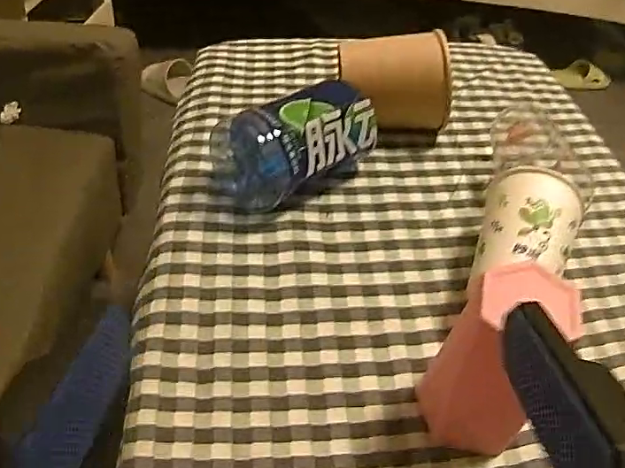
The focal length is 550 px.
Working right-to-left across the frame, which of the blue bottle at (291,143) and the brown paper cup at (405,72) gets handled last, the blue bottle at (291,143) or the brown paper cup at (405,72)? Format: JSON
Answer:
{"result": "the blue bottle"}
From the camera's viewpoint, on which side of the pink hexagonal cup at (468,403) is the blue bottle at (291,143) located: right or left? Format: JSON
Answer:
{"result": "left"}
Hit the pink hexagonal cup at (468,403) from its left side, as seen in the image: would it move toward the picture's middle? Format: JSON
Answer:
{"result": "no"}
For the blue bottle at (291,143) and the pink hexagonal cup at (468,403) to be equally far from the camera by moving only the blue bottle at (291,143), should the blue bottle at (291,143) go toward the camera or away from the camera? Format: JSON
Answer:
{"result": "toward the camera"}
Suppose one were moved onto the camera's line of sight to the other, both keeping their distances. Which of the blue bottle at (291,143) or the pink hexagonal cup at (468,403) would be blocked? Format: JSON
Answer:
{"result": "the blue bottle"}
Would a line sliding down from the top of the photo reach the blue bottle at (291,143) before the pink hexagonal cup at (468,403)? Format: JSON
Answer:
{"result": "yes"}
